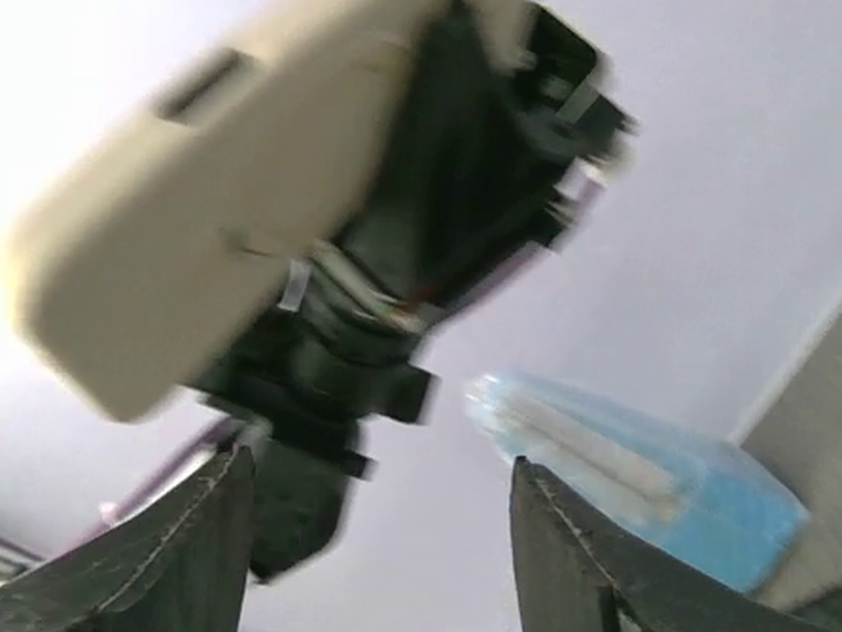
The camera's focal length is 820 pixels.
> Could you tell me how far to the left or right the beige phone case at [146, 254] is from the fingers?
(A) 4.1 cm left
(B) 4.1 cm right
A
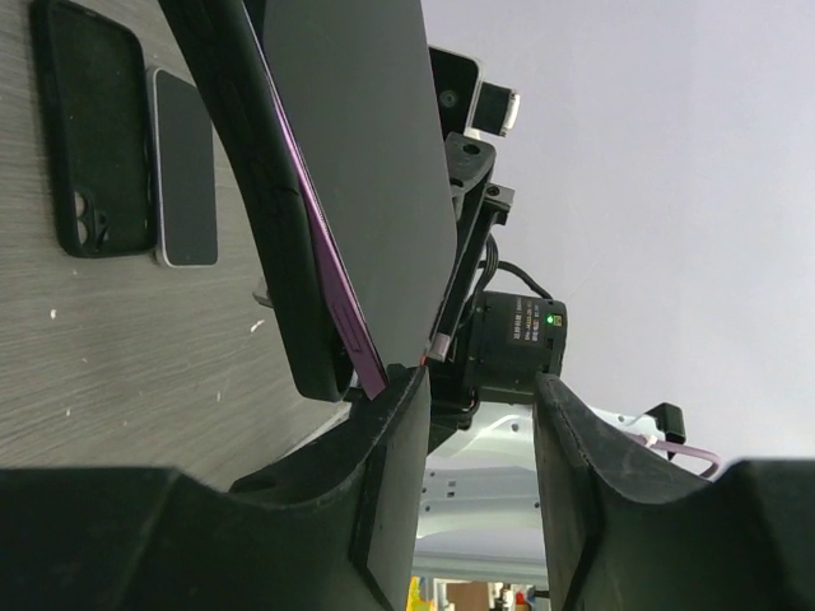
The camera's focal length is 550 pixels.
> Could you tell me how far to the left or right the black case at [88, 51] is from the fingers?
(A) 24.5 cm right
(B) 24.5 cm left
B
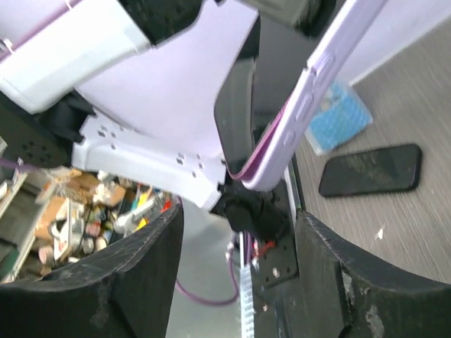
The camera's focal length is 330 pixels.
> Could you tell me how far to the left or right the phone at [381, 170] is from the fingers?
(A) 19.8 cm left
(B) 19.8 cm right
B
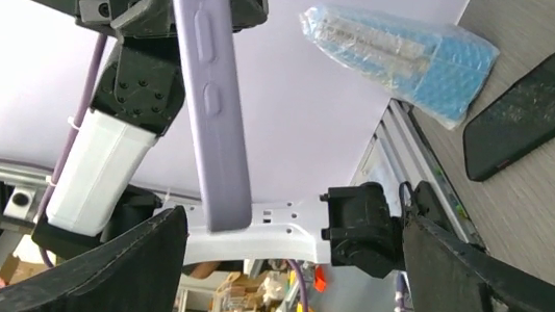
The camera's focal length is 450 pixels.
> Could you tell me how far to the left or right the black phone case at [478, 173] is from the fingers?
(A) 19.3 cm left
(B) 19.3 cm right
B
